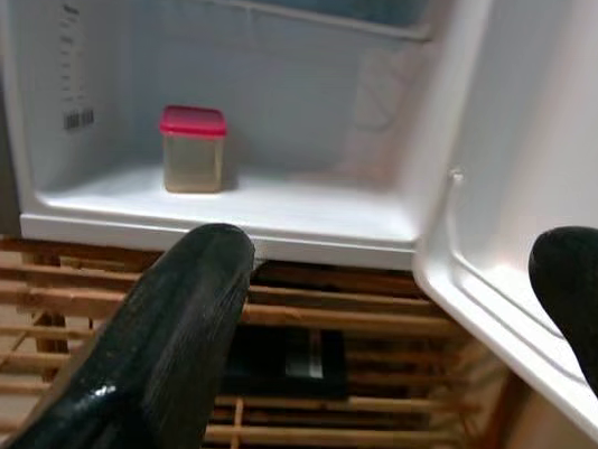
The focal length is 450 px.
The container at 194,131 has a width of 5 cm.
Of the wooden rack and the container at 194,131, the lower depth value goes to the container.
